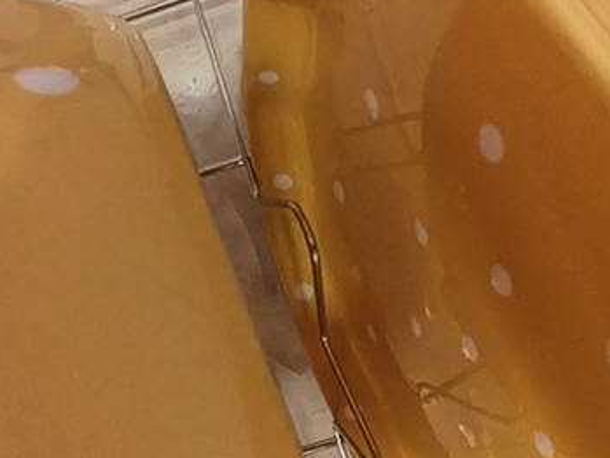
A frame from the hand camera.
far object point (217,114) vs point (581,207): point (217,114)
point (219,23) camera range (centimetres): 23.1
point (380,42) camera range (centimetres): 11.8
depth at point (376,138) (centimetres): 14.2
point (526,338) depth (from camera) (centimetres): 10.8
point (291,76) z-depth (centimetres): 17.0
